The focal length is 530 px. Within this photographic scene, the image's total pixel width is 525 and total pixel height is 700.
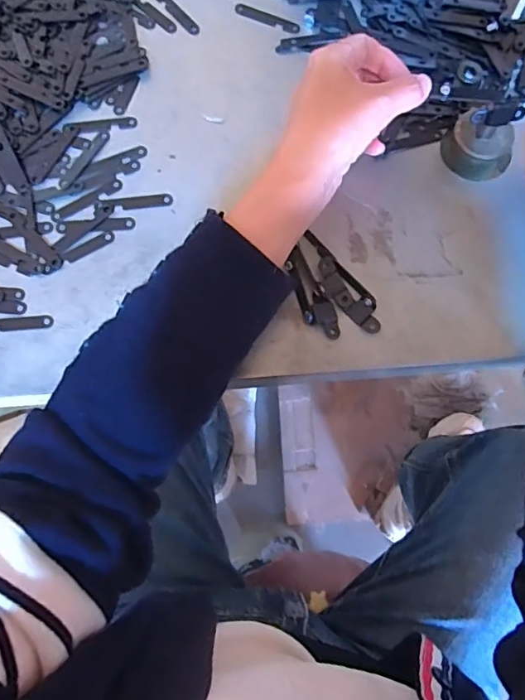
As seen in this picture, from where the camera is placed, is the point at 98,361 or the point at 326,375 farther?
the point at 326,375

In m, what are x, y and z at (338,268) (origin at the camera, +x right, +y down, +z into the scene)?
(0.049, -0.053, 0.341)

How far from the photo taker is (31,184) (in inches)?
14.46

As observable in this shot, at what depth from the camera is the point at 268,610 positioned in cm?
45.9

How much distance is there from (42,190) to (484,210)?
0.301 m

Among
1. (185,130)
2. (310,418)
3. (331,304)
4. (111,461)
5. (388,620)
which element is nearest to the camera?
(111,461)

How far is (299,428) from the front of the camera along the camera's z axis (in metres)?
1.143

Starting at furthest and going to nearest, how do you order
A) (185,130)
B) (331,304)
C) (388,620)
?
(388,620) > (185,130) > (331,304)

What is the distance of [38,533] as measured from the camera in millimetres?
232

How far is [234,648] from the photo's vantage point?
313 millimetres

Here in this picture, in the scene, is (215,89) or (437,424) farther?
(437,424)

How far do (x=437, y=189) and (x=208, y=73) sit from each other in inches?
7.36

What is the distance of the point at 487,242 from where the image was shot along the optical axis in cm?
34.6

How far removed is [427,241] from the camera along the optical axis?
1.149 feet

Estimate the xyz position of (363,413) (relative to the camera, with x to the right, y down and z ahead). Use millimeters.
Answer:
(219, 138, 1143)

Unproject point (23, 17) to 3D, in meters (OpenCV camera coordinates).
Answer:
(-0.176, -0.245, 0.394)

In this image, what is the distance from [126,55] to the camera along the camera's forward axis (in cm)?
38.8

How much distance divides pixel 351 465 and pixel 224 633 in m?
0.829

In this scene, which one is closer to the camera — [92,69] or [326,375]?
[326,375]

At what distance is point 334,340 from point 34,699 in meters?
0.231

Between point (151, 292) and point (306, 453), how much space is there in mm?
888

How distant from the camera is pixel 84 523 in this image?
0.797ft

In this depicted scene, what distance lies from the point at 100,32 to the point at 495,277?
33.3 cm
